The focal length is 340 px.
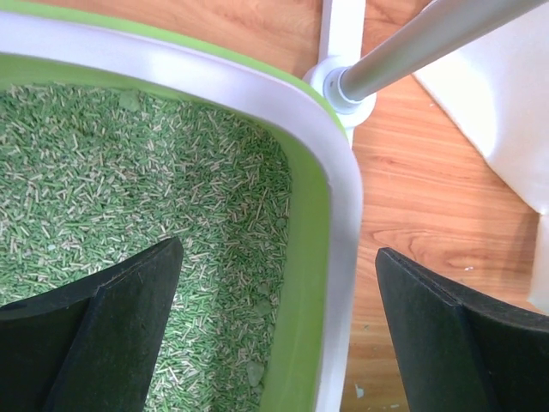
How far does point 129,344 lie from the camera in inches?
3.96

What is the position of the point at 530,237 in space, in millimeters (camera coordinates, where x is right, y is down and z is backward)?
(259, 29, -342)

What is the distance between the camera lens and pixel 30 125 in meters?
0.221

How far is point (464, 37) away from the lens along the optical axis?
140 mm

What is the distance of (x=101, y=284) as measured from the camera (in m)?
0.091

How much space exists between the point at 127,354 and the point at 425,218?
0.935 feet

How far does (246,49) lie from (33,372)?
26.1 cm

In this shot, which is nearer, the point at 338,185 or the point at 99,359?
the point at 99,359

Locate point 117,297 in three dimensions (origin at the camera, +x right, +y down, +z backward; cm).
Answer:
(-4.5, 2.5, -9.3)

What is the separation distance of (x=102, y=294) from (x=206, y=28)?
9.48 inches

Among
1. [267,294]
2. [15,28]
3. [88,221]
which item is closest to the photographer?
[15,28]

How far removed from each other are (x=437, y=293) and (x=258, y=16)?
0.853ft

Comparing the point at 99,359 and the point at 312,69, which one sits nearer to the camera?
the point at 99,359

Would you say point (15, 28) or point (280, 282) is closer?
point (15, 28)

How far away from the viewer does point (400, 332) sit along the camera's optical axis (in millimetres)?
118

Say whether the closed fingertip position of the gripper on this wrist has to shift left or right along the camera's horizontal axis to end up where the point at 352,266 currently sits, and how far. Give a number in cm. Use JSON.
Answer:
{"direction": "right", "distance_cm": 3.2}

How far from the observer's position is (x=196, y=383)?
0.829 feet

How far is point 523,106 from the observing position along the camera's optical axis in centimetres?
27.0

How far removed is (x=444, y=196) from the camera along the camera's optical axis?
0.318 m

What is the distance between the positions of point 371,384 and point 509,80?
0.292 metres

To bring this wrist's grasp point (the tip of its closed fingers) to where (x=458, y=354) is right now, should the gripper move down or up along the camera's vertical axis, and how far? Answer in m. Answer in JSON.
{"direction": "down", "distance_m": 0.017}

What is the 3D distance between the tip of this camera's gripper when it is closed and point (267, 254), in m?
0.125

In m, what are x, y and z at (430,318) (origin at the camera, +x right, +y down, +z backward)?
(0.043, 0.031, -0.095)

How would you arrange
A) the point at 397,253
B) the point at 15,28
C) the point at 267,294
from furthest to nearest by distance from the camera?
1. the point at 267,294
2. the point at 397,253
3. the point at 15,28

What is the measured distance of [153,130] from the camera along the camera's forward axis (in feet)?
0.782

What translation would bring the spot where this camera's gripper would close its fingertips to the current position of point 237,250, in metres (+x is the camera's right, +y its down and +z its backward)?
(-0.033, 0.014, -0.113)

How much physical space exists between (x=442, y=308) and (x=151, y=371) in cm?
10.0
